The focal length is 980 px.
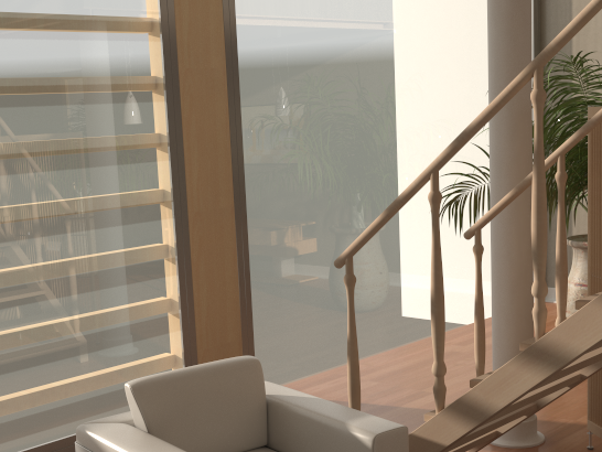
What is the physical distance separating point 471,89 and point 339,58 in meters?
1.54

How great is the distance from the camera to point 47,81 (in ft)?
15.8

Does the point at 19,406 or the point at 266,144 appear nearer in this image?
the point at 19,406

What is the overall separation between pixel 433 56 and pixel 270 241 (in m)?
2.09

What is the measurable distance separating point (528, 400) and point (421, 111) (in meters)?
3.48

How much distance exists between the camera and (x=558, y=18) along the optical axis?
26.6ft

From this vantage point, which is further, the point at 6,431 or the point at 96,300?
the point at 96,300

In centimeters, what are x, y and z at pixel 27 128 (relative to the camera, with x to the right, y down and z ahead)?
(-133, -47, 473)

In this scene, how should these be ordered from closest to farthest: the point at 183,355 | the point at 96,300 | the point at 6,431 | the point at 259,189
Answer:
the point at 6,431
the point at 96,300
the point at 183,355
the point at 259,189

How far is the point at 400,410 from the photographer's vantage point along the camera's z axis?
18.1ft

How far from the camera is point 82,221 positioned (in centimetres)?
498

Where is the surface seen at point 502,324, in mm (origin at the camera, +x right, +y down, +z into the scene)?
(985, 486, 4830)

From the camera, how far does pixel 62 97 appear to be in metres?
4.87

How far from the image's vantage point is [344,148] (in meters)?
6.49

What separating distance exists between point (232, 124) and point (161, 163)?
1.90 ft

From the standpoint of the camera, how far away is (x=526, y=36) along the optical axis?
4.67 m

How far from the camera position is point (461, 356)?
21.9 feet

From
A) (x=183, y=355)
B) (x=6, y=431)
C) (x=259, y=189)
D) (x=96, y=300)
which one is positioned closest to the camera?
(x=6, y=431)

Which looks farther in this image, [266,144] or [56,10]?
[266,144]

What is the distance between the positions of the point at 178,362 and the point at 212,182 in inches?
41.2

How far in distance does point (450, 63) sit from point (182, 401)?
14.5 ft

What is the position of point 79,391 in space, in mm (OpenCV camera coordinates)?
(-1151, 863, 5004)

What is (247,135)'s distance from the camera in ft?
19.2
